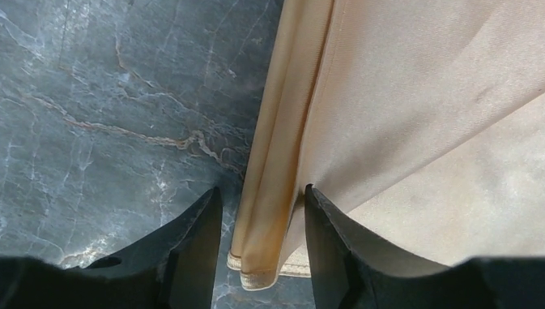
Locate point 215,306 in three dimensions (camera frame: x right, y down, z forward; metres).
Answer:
(-0.030, 0.079, 0.179)

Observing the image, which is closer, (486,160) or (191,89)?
(191,89)

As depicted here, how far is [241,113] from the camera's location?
13.9 cm

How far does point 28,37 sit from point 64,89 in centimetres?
2.0

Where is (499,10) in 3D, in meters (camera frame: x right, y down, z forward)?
(0.087, -0.055, 0.136)

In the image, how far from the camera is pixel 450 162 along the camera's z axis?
160 millimetres

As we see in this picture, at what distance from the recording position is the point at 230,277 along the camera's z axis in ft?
0.567

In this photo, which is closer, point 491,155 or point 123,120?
point 123,120

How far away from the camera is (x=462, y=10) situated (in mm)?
133

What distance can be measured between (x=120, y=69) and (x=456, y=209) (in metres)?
0.164

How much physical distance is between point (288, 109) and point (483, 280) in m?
0.107

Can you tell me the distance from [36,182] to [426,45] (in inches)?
6.46

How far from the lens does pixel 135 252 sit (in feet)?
0.265

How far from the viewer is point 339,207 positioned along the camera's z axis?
15.9 centimetres

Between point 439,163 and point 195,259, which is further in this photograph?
point 439,163

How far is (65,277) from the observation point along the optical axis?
0.125ft

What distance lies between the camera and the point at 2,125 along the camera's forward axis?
0.128m

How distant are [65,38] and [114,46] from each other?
0.64 inches

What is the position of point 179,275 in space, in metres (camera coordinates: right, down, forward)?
(-0.019, 0.025, 0.072)

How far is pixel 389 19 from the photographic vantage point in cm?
13.1

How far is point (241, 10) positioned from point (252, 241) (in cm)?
9.5

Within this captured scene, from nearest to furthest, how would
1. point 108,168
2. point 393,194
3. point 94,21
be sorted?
point 94,21
point 108,168
point 393,194

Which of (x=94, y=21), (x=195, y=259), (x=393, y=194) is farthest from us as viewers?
(x=393, y=194)
